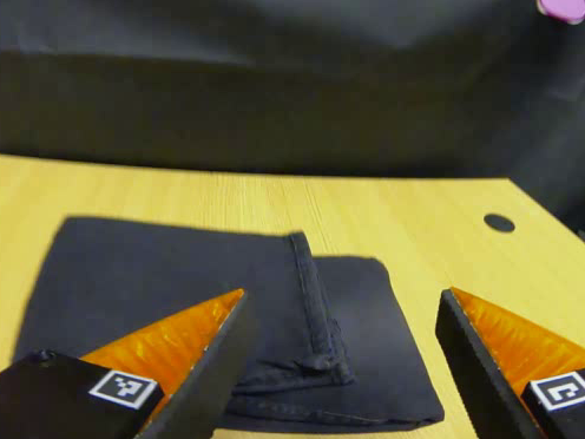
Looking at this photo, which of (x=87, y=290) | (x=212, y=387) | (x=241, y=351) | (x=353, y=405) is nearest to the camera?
(x=212, y=387)

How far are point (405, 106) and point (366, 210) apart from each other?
0.187 m

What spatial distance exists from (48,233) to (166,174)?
0.688 ft

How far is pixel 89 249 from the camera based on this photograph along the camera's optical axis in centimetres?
36.9

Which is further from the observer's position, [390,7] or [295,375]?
[390,7]

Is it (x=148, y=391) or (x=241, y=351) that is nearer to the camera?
(x=148, y=391)

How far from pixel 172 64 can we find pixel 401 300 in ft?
1.349

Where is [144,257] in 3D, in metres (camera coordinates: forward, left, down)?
(0.377, 0.155, 0.051)

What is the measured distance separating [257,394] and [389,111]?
45.6 cm

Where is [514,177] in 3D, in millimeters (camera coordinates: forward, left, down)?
(654, -439, -80)

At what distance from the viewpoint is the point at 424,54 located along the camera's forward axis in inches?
17.88

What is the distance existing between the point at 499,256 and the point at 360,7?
0.419 meters

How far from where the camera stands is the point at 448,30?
0.430 m

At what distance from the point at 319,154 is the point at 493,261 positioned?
306 mm

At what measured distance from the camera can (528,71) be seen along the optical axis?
0.493m

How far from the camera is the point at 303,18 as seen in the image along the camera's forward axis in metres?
0.405

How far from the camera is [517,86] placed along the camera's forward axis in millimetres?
514

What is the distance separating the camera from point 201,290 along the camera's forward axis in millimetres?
350

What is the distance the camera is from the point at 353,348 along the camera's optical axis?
1.031ft

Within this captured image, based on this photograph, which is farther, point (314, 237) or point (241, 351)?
point (314, 237)

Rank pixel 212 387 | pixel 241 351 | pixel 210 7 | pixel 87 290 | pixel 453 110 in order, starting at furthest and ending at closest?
1. pixel 453 110
2. pixel 210 7
3. pixel 87 290
4. pixel 241 351
5. pixel 212 387

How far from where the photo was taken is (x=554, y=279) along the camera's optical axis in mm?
412

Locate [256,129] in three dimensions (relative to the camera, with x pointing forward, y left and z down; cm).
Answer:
(51.1, 5.2, -14.0)
